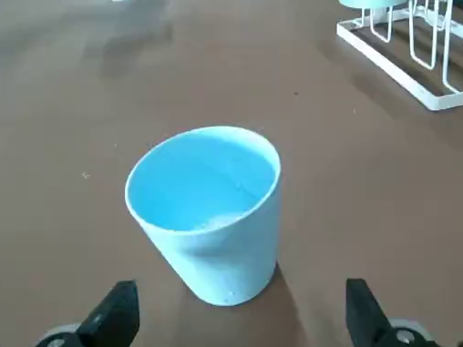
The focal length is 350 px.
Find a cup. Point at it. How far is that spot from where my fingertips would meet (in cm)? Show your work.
Where the fingertips would meet: pixel (245, 281), depth ≈ 15.6 cm
Cup: pixel (203, 190), depth ≈ 21.9 cm
Forward = object depth − fingertip depth = 21.9 − 15.6 = 6.3 cm
Right of the fingertips ≈ -2.9 cm
Down from the fingertips ≈ -3.4 cm
Distance = √(forward² + right² + down²) = √(6.3² + (-2.9)² + (-3.4)²) = 7.7 cm
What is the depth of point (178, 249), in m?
0.156
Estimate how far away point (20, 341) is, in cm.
20.3
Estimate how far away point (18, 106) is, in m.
0.434
